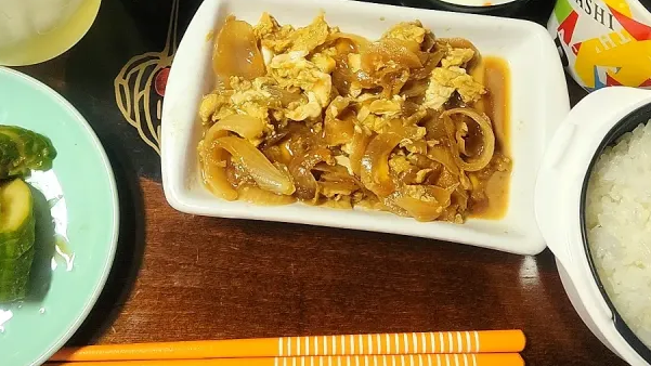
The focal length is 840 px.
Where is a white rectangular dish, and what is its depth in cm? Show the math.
Location: (372, 24)
Opposite edges: (167, 95), (557, 125)
Size in pixels = √((557 - 167)² + (125 - 95)²) = 391 px
Actual size ≈ 18.3 cm
Depth = focal length · actual size / size in pixels = 840 · 18.3 / 391 = 39.3 cm
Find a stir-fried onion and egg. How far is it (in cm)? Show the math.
Location: (355, 120)
Opposite edges: (202, 101), (505, 142)
Size in pixels = √((505 - 202)² + (142 - 101)²) = 306 px
Actual size ≈ 14.3 cm
Depth = focal length · actual size / size in pixels = 840 · 14.3 / 306 = 39.3 cm
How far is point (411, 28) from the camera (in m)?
0.399
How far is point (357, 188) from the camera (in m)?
0.381
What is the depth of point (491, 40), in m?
0.412
